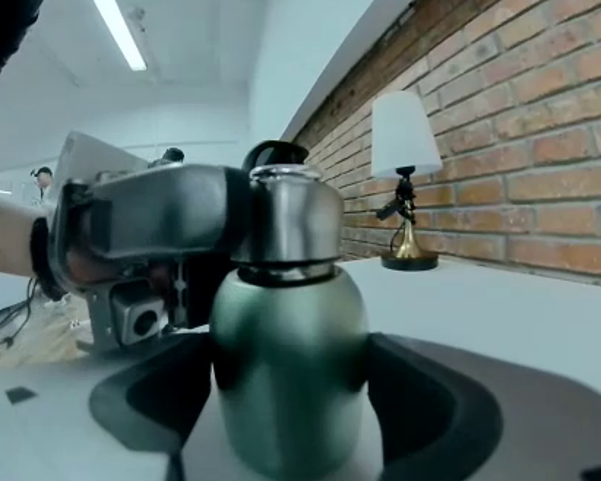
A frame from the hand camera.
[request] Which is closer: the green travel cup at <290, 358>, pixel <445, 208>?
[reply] the green travel cup at <290, 358>
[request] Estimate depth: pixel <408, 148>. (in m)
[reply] 0.403 metres
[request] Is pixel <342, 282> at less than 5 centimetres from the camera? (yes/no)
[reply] no
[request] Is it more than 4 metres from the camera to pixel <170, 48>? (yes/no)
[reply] no
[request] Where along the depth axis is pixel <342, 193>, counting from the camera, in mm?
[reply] 1020 millimetres
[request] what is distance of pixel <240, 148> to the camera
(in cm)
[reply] 338.8 centimetres
